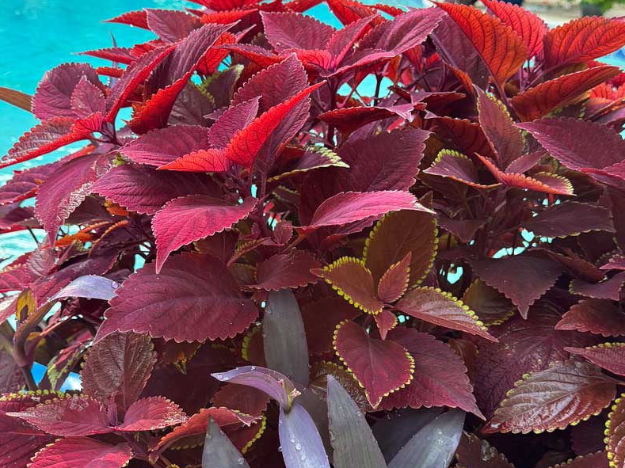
Determine whether the red coleus leaf located at [181, 302] is located at a distance greater than 100 cm from the camera.
no

Please tell me the depth of the spot at [289, 342] as seen from the camera. Answer in cm. Use a full sentence.
The spot at [289, 342] sits 78.4 cm from the camera.

What distance is there between the spot at [185, 286] and the red coleus leaf located at [181, 302], in cm? Use a full sentence.
The straight-line distance between the spot at [185, 286] and the red coleus leaf located at [181, 302] is 1.1 cm.

Depth estimate for the spot at [531, 393], please. Answer in cm. Use a full sentence.
The camera is separated from the spot at [531, 393] by 78.6 cm.

what's the real distance the spot at [1, 444] to the spot at [531, 393]
Answer in cm. Use a full sentence.
The segment joining the spot at [1, 444] and the spot at [531, 393] has a length of 35.9 cm.

